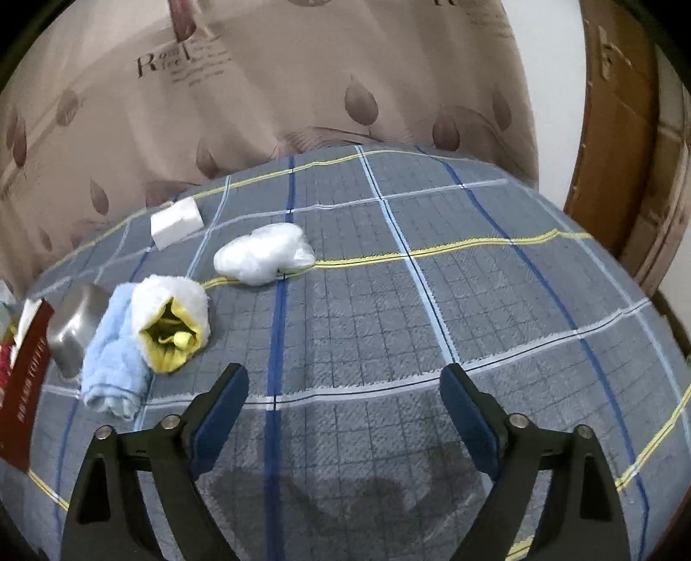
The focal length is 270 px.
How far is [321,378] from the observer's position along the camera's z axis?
14.2 centimetres

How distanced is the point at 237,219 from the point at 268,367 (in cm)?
20.9

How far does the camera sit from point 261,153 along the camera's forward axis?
0.37 meters

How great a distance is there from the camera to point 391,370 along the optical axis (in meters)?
0.14

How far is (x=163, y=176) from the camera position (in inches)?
14.22

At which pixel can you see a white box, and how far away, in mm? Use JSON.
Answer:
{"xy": [177, 222], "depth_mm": 275}

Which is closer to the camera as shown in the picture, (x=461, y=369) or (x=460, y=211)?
(x=461, y=369)

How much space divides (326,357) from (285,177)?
0.29m

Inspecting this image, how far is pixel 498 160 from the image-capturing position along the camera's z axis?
39.8 cm

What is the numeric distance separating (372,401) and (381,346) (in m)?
0.04

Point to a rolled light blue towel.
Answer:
(112, 363)

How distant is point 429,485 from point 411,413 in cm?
4.0

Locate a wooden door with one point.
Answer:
[622,130]

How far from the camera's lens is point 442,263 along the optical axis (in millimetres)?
199

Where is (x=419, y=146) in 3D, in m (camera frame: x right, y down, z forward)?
(0.128, -0.248, 0.391)

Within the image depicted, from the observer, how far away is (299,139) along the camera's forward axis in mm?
377

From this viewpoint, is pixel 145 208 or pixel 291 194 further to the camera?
pixel 145 208

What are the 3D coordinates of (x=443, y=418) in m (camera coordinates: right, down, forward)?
(0.050, 0.064, 0.117)

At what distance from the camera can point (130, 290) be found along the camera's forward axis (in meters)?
0.17

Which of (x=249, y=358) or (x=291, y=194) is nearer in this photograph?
(x=249, y=358)
